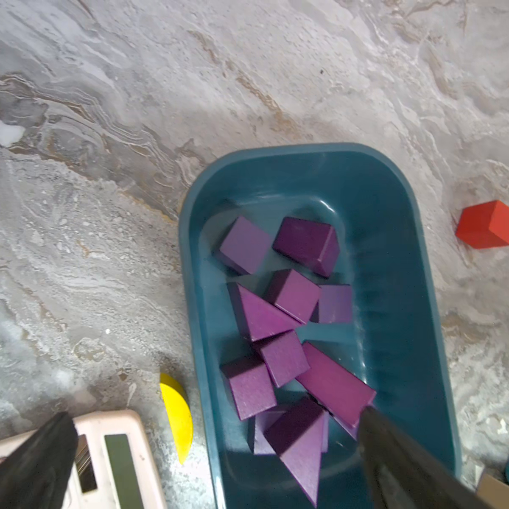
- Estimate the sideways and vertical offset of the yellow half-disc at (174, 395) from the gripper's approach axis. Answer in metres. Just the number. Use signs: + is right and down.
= [-0.029, 0.075]
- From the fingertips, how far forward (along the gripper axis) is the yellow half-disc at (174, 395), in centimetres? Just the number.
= 7.1
